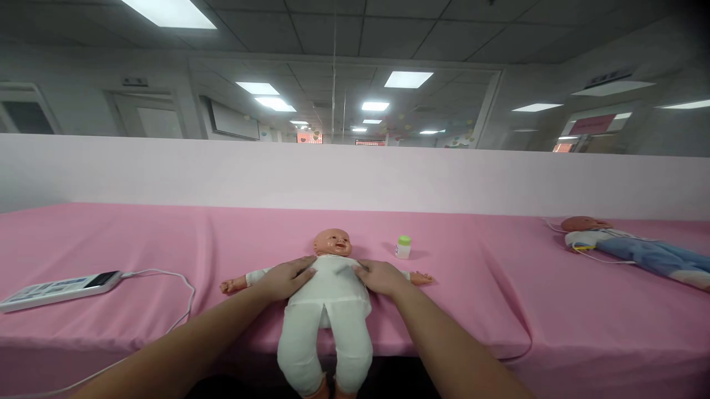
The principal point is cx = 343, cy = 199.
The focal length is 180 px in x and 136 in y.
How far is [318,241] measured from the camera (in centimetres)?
51.6

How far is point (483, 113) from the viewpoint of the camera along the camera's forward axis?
232.8cm

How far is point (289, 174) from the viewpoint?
101.5cm

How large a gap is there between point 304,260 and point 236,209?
2.404 ft

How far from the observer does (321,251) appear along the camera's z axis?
49.5 cm

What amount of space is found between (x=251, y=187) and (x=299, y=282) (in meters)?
0.82

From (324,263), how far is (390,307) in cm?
19.3

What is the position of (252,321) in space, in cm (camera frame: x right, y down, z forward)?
(-16.6, 29.6, 32.3)

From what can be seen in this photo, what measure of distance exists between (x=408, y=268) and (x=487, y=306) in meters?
0.18

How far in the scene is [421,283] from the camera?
452 millimetres

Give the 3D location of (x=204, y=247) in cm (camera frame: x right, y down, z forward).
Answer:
(-48.2, 22.5, 61.7)

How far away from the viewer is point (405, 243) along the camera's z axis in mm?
562

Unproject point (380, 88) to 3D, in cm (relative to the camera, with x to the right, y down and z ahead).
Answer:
(54.6, -218.9, 263.0)

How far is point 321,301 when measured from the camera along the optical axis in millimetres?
343

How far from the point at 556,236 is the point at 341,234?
1.08m

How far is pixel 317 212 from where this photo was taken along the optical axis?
1103 millimetres

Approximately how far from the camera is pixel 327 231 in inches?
21.65
